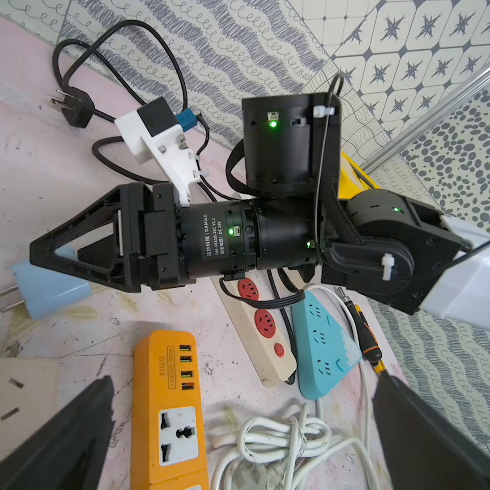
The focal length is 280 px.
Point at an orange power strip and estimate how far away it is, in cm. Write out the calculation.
Location: (169, 403)
Edges: (132, 409), (202, 409)
Size in the image = 202 - 132 = 70 px
Physical size ≈ 5.7 cm
Distance from the camera = focal length · physical size / size in the image = 280 · 5.7 / 70 = 22.8 cm
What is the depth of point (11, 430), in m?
0.138
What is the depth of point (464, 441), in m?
0.065
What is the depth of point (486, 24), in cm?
60.8
